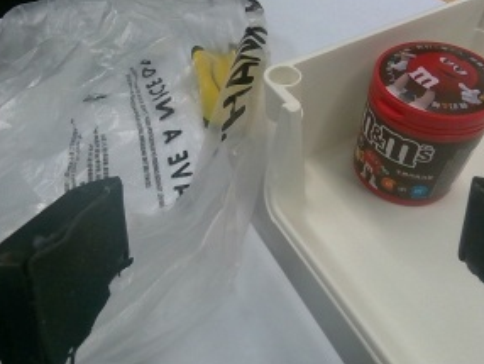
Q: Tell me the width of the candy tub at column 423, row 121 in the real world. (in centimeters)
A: 6 centimeters
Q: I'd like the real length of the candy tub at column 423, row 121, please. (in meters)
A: 0.09 meters
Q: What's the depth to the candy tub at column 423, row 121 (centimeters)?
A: 17 centimeters
